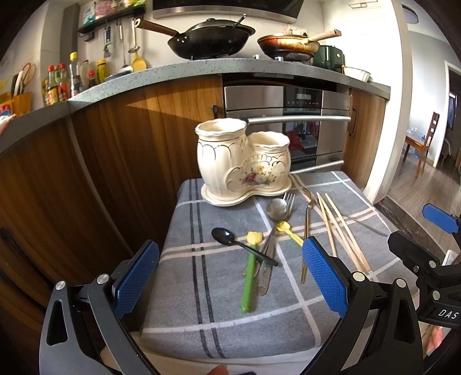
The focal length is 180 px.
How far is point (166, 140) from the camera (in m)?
0.477
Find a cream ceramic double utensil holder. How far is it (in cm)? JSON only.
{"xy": [239, 167], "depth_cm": 28.2}
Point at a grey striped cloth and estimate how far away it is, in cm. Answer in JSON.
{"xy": [194, 318], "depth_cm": 17.3}
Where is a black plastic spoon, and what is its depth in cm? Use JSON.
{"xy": [221, 234], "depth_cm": 27.4}
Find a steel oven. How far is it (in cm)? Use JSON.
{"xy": [313, 117], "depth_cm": 53.6}
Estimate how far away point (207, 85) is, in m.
0.427
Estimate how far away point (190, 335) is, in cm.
15.4
